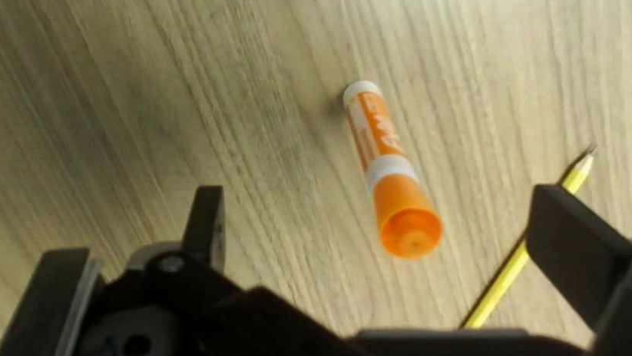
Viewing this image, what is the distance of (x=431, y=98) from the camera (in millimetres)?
272

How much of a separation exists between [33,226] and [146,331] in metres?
0.221

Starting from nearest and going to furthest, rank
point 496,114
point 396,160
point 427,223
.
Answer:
point 427,223 < point 396,160 < point 496,114

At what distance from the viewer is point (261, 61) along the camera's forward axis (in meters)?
0.260

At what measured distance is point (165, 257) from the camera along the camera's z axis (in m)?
0.114

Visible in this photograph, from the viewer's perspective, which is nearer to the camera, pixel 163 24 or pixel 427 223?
pixel 427 223

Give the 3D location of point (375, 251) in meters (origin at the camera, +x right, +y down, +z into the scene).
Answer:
(0.032, 0.040, 0.312)

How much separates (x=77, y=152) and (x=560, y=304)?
276 mm

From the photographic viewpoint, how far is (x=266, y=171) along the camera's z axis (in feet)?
0.945

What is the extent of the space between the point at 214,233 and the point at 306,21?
0.496 ft

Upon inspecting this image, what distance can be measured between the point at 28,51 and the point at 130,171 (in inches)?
2.95

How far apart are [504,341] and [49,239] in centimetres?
27.1

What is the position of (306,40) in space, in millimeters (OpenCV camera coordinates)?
(-5, -63, 257)

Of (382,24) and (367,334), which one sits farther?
(382,24)

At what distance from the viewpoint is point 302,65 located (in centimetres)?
26.2

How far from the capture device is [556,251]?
0.151 meters

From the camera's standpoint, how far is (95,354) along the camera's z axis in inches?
4.31

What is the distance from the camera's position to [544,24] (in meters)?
0.257

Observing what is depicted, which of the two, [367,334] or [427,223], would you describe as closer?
[367,334]

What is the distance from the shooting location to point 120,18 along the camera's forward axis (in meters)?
0.249

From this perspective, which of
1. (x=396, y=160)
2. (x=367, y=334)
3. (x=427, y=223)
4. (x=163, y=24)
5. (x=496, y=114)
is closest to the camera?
(x=367, y=334)

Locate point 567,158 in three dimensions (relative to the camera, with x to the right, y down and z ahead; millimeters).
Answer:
(124, -10, 288)

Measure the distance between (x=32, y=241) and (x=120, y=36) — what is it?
0.427 ft
